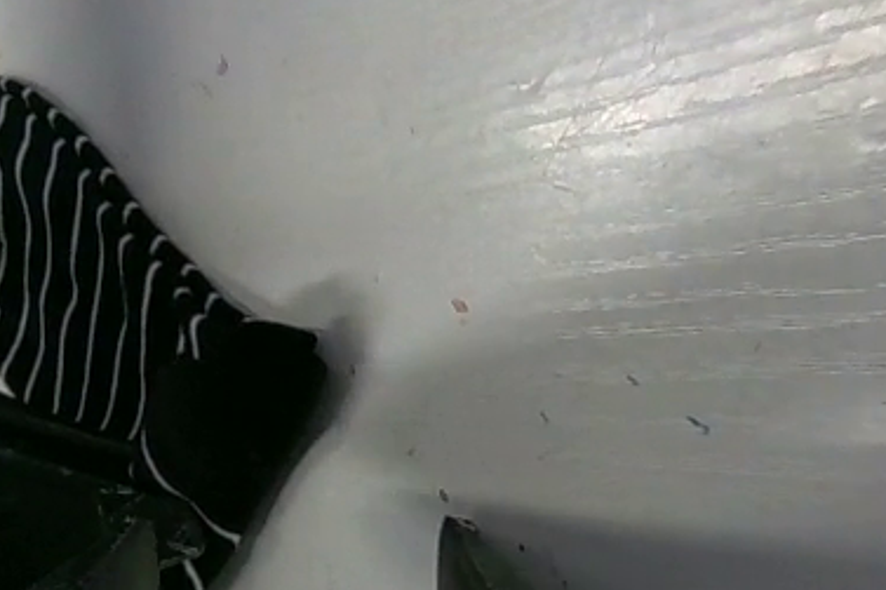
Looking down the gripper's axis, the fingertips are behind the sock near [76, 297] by 8 cm.
